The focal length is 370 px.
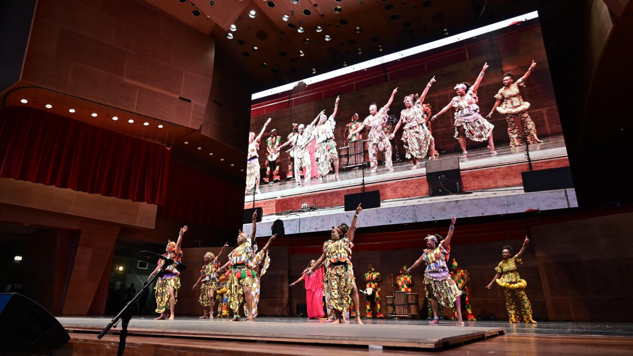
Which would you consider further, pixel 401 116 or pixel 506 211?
pixel 401 116

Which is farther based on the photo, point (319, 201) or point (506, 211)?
point (319, 201)

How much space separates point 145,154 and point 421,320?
10994 millimetres

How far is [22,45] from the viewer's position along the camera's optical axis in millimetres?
10344

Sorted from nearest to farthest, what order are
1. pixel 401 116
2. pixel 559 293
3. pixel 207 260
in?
pixel 559 293
pixel 207 260
pixel 401 116

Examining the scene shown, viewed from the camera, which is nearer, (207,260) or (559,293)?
(559,293)

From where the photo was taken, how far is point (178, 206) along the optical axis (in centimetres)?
1591

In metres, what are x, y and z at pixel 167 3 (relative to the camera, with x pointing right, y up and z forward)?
(-5.17, 6.05, 12.70)

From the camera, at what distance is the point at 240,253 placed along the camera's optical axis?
7035 mm

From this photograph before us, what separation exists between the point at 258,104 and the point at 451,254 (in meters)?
9.47

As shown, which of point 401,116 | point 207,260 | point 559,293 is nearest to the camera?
point 559,293

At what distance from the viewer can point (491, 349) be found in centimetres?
255

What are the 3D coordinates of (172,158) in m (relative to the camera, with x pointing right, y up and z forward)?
(-6.21, 0.86, 15.77)

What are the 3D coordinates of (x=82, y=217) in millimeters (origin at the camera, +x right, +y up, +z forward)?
(-7827, -1315, 12188)

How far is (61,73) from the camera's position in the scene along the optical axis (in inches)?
421

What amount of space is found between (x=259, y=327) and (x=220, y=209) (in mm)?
14596

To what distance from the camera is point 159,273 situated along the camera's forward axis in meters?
2.48

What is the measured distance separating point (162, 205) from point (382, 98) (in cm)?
927

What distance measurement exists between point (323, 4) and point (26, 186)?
11.3 meters

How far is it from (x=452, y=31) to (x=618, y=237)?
971 centimetres

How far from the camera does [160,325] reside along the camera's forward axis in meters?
4.57

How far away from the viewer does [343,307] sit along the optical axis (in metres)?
6.20

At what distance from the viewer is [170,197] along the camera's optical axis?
51.1ft
